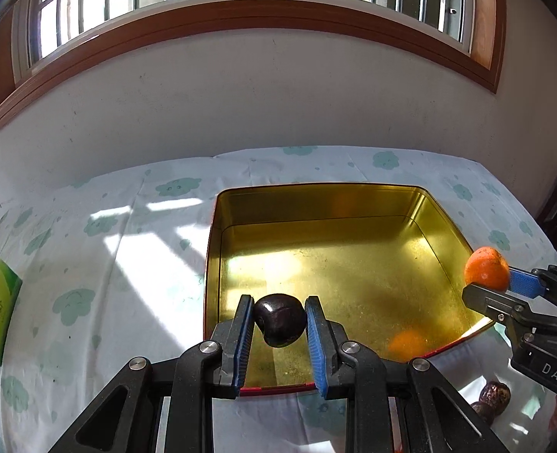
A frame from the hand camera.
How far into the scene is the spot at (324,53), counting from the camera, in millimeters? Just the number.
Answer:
384
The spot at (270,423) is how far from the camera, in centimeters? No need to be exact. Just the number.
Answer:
12
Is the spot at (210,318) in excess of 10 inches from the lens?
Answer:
No
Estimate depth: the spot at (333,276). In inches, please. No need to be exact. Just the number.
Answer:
8
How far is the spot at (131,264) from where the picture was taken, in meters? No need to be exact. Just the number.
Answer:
0.21
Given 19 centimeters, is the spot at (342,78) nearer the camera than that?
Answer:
No
